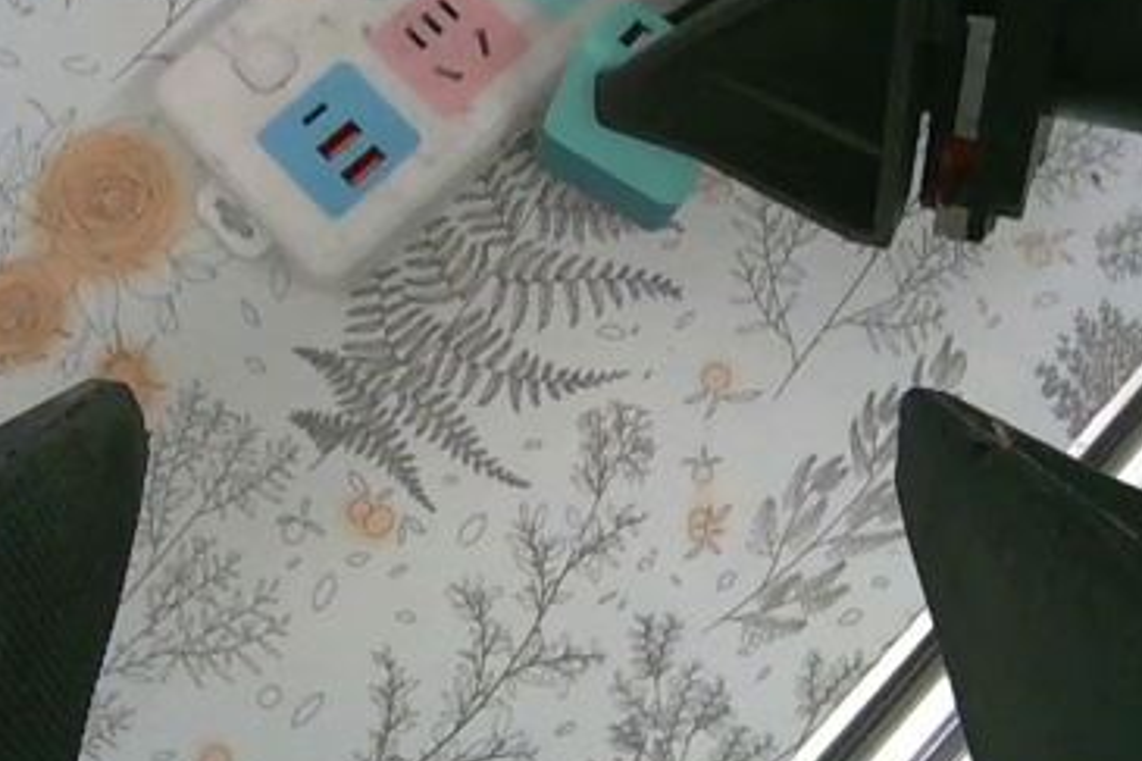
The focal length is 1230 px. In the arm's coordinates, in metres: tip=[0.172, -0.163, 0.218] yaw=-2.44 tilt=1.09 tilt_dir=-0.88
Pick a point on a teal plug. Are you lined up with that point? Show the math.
Teal plug: pixel (636, 176)
Spot straight below the gripper: (504, 484)
Error right in the picture ≈ 0.034 m
Error up in the picture ≈ 0.077 m
Picture right, in the arm's axes = (cos(yaw), sin(yaw)) = (cos(-2.44), sin(-2.44)) = (-0.764, -0.645)
Picture up, in the arm's axes = (-sin(yaw), cos(yaw)) = (0.645, -0.764)
Move = error right * picture right + error up * picture up = 0.034 * (-0.764, -0.645) + 0.077 * (0.645, -0.764) = (0.024, -0.081) m
New position = tip + move = (0.172, -0.163) + (0.024, -0.081) = (0.196, -0.244) m
Length of the move = sqrt(0.024^2 + (-0.081)^2) = 0.084 m
Lined up (within 0.02 m)? 0.084 >= 0.02, so no
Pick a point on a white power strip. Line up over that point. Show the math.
White power strip: pixel (408, 48)
Spot straight below the gripper: (504, 484)
Error right in the picture ≈ -0.029 m
Error up in the picture ≈ 0.120 m
Picture right, in the arm's axes = (cos(yaw), sin(yaw)) = (cos(-2.44), sin(-2.44)) = (-0.764, -0.645)
Picture up, in the arm's axes = (-sin(yaw), cos(yaw)) = (0.645, -0.764)
Move = error right * picture right + error up * picture up = -0.029 * (-0.764, -0.645) + 0.120 * (0.645, -0.764) = (0.100, -0.073) m
New position = tip + move = (0.172, -0.163) + (0.100, -0.073) = (0.272, -0.236) m
Length of the move = sqrt(0.100^2 + (-0.073)^2) = 0.124 m
Lined up before the move (within 0.02 m)? 0.124 >= 0.02, so no
